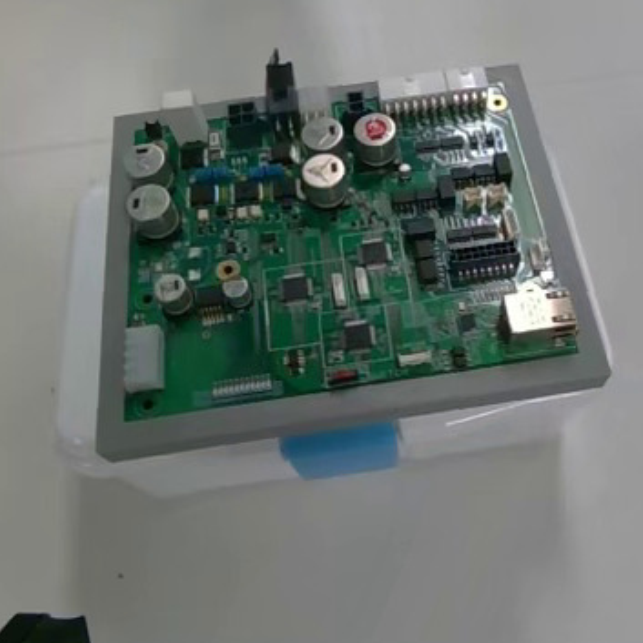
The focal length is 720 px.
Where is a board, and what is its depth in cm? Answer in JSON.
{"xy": [452, 248], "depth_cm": 29.2}
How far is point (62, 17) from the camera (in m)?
0.573
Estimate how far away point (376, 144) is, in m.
0.298
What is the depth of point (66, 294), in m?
0.321
